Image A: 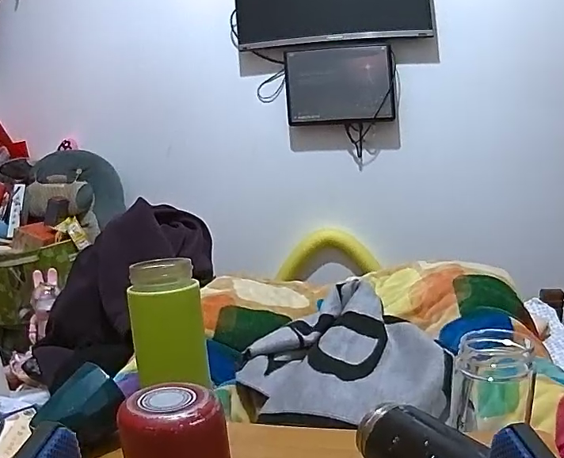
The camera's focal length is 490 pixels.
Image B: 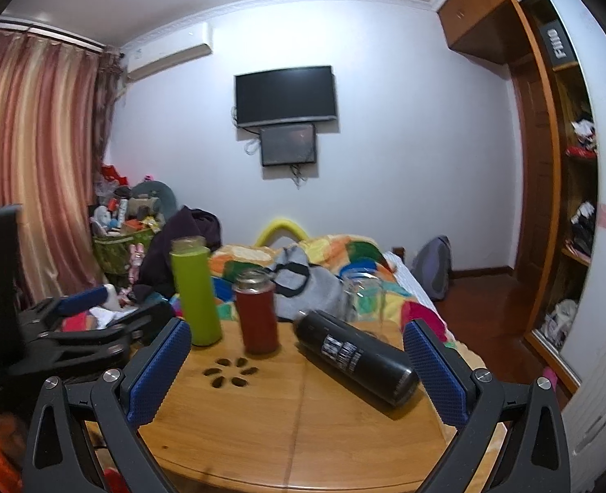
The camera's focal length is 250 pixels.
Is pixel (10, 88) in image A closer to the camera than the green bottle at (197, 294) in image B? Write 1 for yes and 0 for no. 0
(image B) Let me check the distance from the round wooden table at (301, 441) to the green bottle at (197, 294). ~0.27 meters.
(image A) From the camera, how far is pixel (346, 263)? ~1.92 meters.
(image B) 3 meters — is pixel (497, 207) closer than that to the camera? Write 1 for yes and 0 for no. 1
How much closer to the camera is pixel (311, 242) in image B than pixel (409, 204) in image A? 0.61 meters.
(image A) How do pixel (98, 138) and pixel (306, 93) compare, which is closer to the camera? Pixel (306, 93).
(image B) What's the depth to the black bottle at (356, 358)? ~0.28 meters.
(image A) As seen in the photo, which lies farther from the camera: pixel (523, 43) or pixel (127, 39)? Pixel (127, 39).
